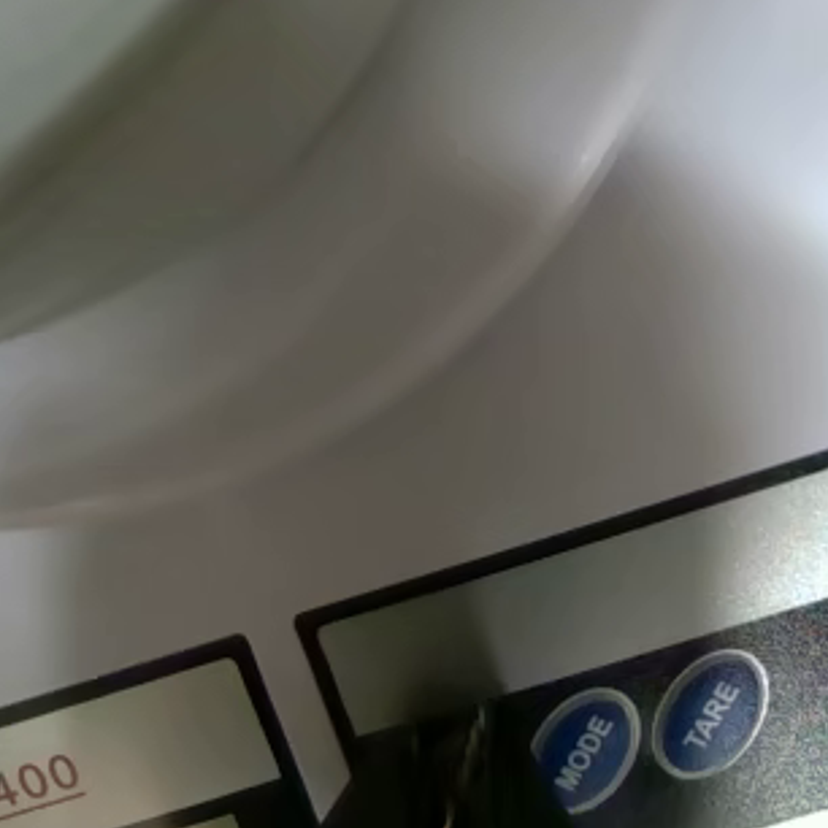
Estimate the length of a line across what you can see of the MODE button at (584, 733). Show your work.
Real size ≈ 1.1 cm
Endpoints: (566, 704), (618, 787)
Size in the image = √((618 - 566)² + (787 - 704)²) = 98 px
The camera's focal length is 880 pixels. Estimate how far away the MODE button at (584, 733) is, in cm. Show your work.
Depth = focal length · real size / size in the image = 880 · 1.1 / 98 = 9.9 cm
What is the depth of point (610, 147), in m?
0.087
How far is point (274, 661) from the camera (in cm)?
9.3
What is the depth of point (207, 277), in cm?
8.5
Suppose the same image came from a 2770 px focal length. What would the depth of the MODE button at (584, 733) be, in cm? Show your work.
Depth = focal length · real size / size in the image = 2770 · 1.1 / 98 = 31.1 cm
